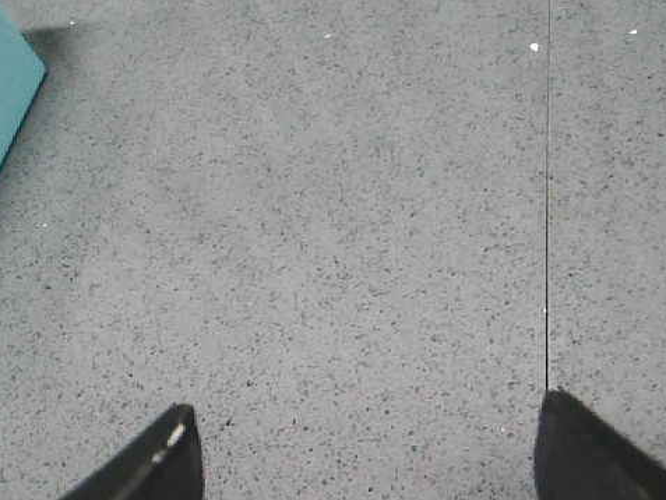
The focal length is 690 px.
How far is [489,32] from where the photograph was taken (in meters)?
0.454

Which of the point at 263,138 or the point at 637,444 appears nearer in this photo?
the point at 637,444

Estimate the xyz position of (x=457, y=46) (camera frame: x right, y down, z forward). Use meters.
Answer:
(0.083, -0.135, 0.458)

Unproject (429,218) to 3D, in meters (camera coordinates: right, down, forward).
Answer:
(0.056, -0.018, 0.397)

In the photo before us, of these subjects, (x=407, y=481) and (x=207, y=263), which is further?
(x=207, y=263)

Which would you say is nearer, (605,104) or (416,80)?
(605,104)

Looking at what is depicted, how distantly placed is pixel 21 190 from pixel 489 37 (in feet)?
1.165

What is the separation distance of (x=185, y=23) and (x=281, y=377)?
330 mm

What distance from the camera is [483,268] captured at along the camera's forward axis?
368 mm

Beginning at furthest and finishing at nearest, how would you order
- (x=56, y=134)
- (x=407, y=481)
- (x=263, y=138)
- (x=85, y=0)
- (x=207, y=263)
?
(x=85, y=0), (x=56, y=134), (x=263, y=138), (x=207, y=263), (x=407, y=481)

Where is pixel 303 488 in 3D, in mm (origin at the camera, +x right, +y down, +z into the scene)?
(-14, 118, 340)

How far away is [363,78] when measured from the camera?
0.471m

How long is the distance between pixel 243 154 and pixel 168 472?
1.280ft

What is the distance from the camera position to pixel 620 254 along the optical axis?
0.347m

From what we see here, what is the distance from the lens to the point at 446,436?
0.330 metres

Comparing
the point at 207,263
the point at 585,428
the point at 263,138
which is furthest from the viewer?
the point at 263,138

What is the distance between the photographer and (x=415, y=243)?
391 millimetres

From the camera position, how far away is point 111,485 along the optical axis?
8.7 centimetres

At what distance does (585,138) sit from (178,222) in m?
0.260

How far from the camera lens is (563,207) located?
0.372m

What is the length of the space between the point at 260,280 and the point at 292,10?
23.3 centimetres

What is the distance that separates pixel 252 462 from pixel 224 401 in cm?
4.0

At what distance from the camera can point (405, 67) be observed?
18.26 inches
